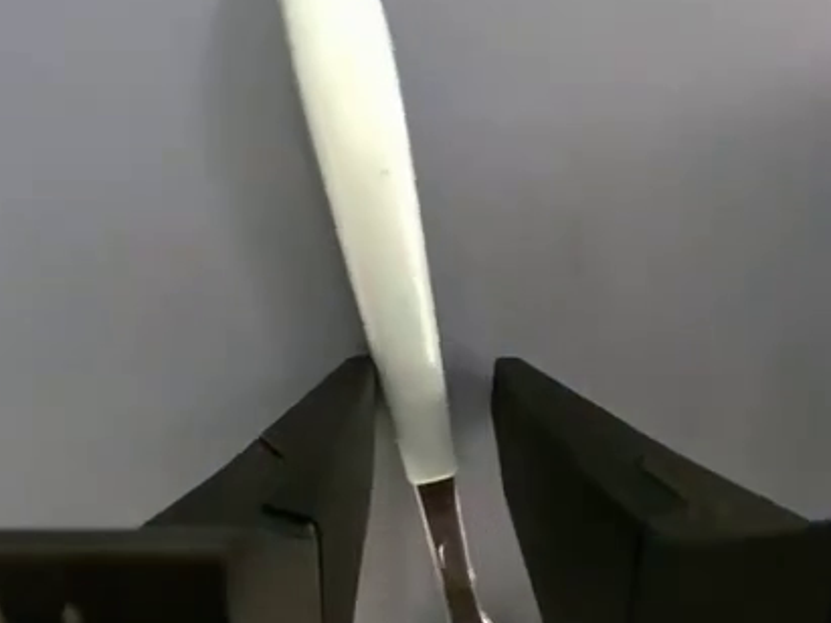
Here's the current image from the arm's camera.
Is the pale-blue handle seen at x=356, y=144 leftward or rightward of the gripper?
left
